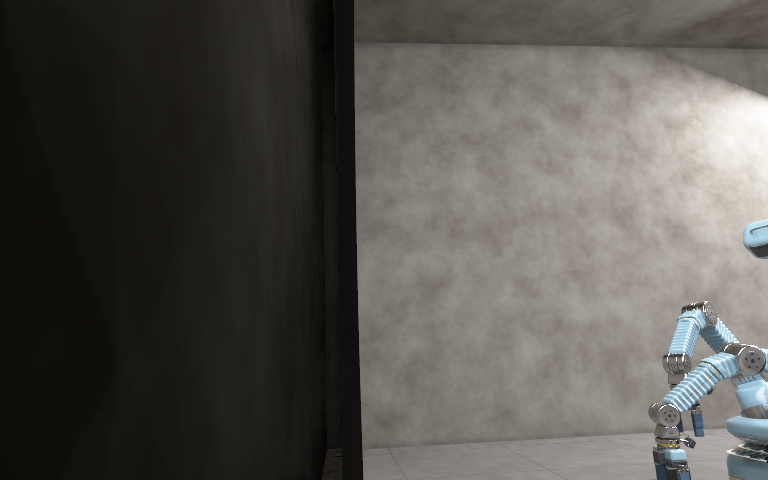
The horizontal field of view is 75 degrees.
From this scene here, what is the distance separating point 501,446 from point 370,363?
3.202 feet

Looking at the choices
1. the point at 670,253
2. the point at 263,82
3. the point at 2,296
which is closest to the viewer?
the point at 2,296

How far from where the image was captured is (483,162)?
12.457 ft

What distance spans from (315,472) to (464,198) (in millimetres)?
2350

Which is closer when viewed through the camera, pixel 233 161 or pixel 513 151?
pixel 233 161

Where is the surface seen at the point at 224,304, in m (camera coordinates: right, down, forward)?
(-0.139, 0.056, 0.436)

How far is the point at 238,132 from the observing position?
0.514 metres

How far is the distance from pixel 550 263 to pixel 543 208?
0.419 meters

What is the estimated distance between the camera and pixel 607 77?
4070 mm

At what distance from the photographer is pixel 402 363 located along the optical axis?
3392mm

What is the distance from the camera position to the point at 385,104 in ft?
12.609

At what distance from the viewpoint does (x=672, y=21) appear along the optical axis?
3.860 metres

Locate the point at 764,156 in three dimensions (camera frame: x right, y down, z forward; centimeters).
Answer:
(305.1, -67.0, 401.8)

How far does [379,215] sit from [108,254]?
3.416 meters

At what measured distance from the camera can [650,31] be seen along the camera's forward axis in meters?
3.970

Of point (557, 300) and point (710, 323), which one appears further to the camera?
point (557, 300)

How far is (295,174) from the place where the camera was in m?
1.220

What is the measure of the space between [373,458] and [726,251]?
3.033 metres

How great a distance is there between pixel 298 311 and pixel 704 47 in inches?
178.42

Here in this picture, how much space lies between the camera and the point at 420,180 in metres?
3.719

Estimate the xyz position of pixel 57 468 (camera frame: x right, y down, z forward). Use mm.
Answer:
(-114, 80, 175)

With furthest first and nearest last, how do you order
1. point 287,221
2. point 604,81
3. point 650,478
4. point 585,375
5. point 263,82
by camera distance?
point 604,81 > point 585,375 > point 650,478 > point 287,221 > point 263,82

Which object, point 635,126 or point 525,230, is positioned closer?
point 525,230
